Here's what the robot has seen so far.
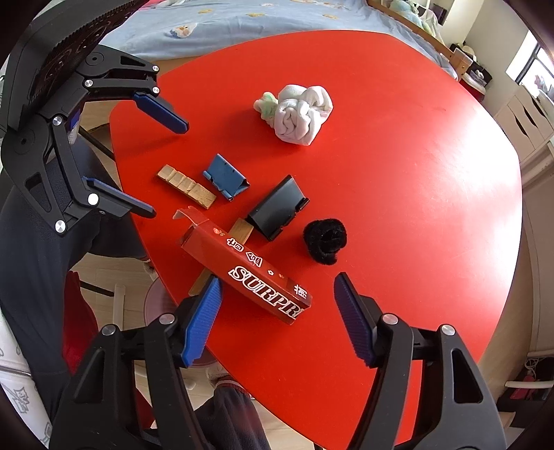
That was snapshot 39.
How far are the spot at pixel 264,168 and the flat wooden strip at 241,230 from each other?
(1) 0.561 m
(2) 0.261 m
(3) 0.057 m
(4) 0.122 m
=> 3
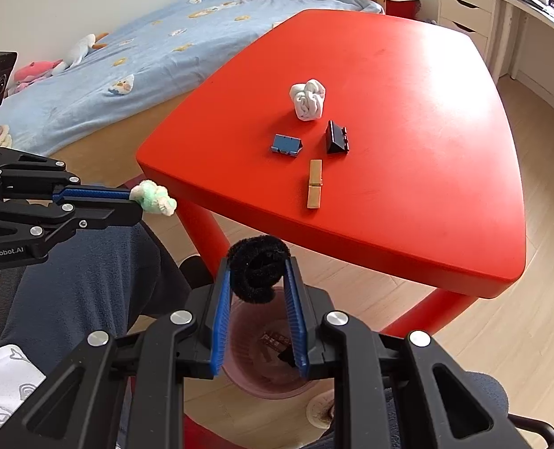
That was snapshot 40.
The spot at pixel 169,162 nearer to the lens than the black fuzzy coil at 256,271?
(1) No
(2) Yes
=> 1
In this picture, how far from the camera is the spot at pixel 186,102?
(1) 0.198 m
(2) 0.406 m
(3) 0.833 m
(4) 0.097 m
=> 2
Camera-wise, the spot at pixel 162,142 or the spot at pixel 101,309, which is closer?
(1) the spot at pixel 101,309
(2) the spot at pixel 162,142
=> 1
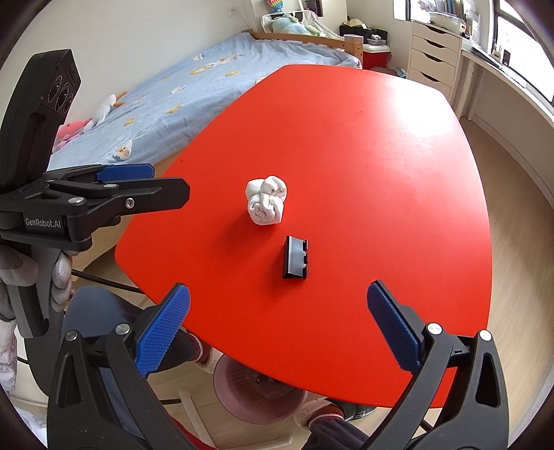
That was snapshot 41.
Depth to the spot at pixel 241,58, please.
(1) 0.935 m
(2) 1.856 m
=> 1
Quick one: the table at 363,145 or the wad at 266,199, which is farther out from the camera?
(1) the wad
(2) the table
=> 2
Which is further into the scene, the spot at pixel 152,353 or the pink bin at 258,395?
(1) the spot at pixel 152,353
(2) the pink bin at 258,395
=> 2
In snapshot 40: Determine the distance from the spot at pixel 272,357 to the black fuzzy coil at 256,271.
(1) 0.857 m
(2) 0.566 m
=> 2
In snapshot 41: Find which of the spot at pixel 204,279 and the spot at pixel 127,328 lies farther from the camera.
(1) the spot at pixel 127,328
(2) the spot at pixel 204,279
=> 2
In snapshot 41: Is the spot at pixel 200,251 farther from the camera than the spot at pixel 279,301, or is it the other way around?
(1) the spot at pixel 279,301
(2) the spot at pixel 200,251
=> 2
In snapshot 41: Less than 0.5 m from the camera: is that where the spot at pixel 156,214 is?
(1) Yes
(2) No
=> 1
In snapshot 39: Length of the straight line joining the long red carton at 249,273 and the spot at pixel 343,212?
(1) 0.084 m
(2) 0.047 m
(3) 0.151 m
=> 1
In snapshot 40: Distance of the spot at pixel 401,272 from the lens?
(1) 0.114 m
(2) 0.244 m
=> 2
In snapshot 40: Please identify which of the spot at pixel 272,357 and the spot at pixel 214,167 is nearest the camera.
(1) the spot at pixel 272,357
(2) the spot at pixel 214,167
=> 2
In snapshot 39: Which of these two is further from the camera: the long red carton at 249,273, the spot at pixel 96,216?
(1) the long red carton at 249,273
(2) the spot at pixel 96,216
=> 2
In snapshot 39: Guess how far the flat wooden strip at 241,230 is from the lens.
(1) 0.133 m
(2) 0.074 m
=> 1
